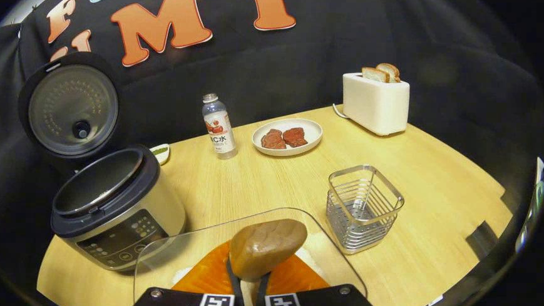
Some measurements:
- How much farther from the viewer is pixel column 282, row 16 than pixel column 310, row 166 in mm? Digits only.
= 152
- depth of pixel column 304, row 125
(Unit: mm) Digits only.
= 618
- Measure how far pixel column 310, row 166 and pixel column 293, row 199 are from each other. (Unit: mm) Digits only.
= 115
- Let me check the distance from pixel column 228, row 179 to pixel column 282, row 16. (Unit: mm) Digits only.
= 695
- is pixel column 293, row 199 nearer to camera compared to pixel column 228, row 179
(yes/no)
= Yes.
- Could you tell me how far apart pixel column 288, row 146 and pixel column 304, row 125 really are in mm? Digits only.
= 122
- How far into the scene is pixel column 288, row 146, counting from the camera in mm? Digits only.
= 542
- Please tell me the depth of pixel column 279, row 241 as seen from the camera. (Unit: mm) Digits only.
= 91
